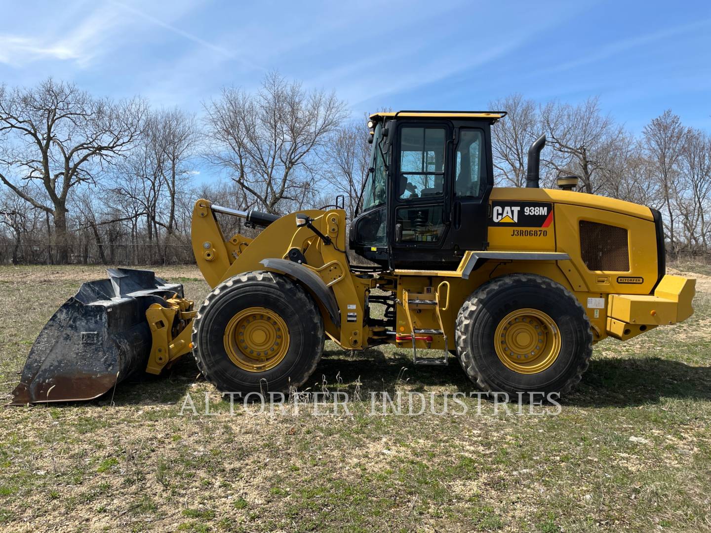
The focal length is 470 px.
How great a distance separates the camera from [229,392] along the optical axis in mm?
4820

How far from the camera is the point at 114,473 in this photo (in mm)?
3326

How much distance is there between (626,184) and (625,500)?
33295mm

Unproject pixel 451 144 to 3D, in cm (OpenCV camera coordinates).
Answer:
(106, -135, 515)

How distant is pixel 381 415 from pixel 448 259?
187cm

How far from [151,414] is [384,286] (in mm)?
2847

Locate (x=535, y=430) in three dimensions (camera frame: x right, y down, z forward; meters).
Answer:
(1.62, 1.47, 4.17)

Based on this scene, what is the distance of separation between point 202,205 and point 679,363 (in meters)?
6.69

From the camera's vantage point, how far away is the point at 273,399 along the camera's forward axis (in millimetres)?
4812

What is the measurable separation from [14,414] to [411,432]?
3.63 m

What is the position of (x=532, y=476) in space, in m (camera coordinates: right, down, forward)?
(1.28, 1.53, 3.38)

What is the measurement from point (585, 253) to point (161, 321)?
485 cm

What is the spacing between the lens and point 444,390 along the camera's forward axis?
5250 mm

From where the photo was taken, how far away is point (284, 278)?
502 cm

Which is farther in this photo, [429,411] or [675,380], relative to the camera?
[675,380]

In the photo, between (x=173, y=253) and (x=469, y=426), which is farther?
(x=173, y=253)

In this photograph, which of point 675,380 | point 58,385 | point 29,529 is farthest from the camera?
point 675,380

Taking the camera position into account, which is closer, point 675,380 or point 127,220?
point 675,380

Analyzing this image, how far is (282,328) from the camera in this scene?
194 inches

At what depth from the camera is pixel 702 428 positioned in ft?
14.0

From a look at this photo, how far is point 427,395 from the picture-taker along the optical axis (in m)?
5.08

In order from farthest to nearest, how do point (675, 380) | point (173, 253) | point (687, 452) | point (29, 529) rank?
1. point (173, 253)
2. point (675, 380)
3. point (687, 452)
4. point (29, 529)

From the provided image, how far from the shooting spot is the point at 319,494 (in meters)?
3.11
